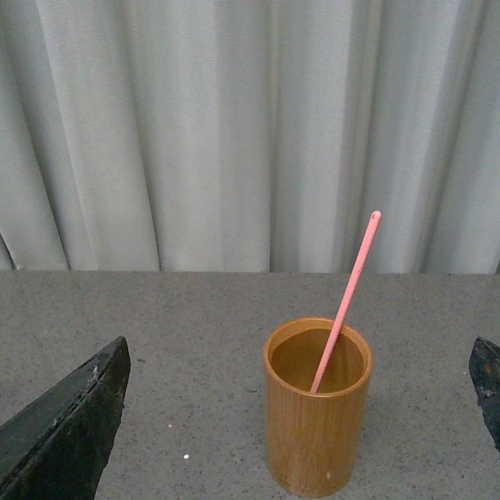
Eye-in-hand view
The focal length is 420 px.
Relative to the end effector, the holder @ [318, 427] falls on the right.
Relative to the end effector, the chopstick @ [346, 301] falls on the right.
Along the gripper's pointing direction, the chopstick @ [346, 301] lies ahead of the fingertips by 17.9 centimetres.
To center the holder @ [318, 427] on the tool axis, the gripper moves 3.5 centimetres right and 18.3 centimetres down.
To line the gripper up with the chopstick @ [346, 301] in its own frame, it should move 5.8 centimetres right and 11.8 centimetres down.
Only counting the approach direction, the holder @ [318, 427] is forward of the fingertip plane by 11.7 centimetres.
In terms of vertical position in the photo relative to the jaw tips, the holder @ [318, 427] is further down.
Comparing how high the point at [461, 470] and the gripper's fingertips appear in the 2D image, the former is lower.
